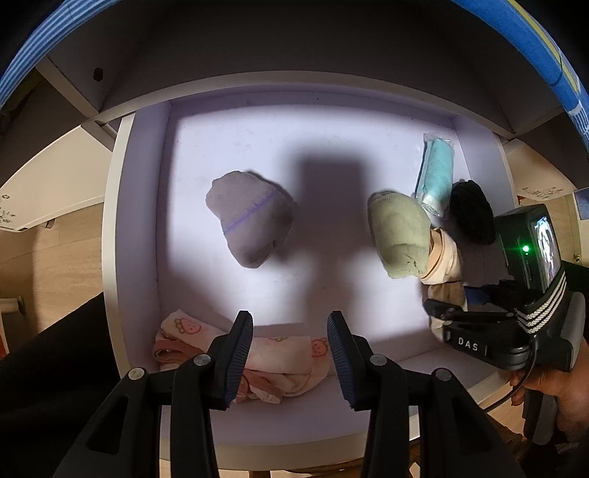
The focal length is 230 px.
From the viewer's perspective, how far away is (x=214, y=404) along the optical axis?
5.6 cm

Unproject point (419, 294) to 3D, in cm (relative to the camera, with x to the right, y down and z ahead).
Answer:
(16.6, 5.1, 25.5)

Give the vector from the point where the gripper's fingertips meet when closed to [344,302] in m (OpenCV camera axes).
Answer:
(0.061, 0.019, 0.113)

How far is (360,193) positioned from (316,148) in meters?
0.075

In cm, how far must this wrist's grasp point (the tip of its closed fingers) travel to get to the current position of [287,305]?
10.9

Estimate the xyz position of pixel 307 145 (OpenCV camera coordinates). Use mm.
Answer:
(20, -130, 247)

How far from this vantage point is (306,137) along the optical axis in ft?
0.813

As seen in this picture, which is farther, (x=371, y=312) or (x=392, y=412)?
(x=371, y=312)

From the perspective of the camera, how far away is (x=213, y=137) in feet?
0.763

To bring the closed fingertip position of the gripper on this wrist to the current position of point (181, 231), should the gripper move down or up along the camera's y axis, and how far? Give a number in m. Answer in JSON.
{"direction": "up", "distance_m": 0.060}

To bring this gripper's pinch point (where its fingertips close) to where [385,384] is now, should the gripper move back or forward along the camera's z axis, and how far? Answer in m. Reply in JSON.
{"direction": "back", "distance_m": 0.073}

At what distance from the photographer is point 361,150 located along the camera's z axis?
255 mm

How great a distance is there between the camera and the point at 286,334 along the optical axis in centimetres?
23.7

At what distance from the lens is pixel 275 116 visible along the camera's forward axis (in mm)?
243

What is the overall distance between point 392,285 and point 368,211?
93mm

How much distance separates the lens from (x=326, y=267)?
0.793 feet

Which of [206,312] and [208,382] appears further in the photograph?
[206,312]

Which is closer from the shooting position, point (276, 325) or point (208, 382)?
point (208, 382)

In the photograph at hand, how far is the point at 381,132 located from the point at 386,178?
0.236 feet

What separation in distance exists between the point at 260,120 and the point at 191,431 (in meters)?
0.290

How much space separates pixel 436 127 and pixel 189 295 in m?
0.432

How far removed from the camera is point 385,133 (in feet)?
0.851

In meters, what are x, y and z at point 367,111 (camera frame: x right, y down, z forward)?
(0.107, -0.199, 0.258)

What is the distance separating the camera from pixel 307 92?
0.249 meters

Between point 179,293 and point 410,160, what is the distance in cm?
33.7
